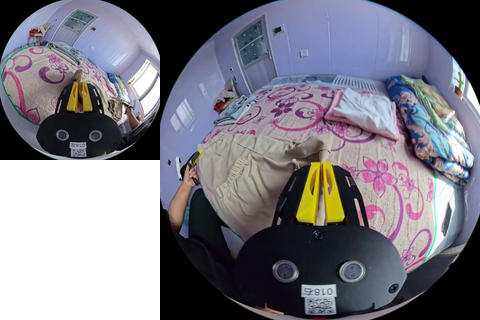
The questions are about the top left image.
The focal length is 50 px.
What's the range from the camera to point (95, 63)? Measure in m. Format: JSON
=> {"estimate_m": 1.68}
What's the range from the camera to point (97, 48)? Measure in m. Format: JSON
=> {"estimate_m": 1.44}
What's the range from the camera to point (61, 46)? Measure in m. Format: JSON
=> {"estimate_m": 0.40}
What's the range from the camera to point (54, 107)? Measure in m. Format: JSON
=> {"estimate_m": 0.15}
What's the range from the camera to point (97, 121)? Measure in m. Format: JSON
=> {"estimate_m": 0.04}
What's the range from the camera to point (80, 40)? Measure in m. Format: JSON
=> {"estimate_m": 1.33}
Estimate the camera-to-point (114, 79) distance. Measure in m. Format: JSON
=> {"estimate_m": 1.47}
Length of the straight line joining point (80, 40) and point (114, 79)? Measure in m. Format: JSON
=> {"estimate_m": 1.90}
